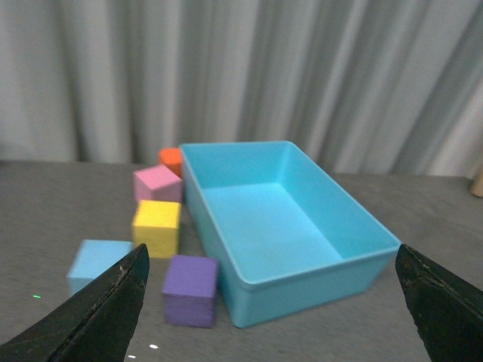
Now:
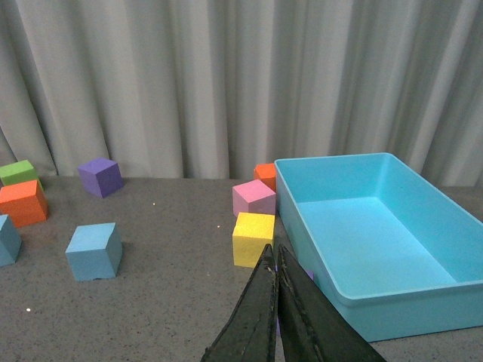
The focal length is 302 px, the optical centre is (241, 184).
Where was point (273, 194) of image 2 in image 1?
[179, 180]
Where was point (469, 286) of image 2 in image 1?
[351, 261]
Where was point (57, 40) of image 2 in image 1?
out of view
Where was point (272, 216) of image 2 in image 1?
[177, 204]
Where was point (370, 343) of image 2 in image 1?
[269, 321]
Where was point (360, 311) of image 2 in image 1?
[260, 294]
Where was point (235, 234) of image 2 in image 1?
[136, 224]
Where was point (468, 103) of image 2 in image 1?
[354, 100]
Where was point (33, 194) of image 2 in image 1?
out of view
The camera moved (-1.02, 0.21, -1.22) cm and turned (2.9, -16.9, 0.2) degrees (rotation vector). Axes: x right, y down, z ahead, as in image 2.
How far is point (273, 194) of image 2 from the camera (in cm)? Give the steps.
Match in image 1: (179, 180)
Lens distortion: small
With the camera's turn undone = (179, 180) rotated by (-2.9, 16.9, -0.2) degrees = (269, 195)
Disparity in x = 269 - 273 = -4 px, too small to triangulate
Estimated depth ≈ 54.1 cm
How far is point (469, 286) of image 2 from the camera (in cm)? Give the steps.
Match in image 1: (351, 261)
Lens distortion: small
With the camera's turn undone = (351, 261) rotated by (-2.9, 16.9, -0.2) degrees = (471, 292)
Disparity in y = 292 - 286 = 6 px, too small to triangulate
Estimated depth ≈ 31.4 cm
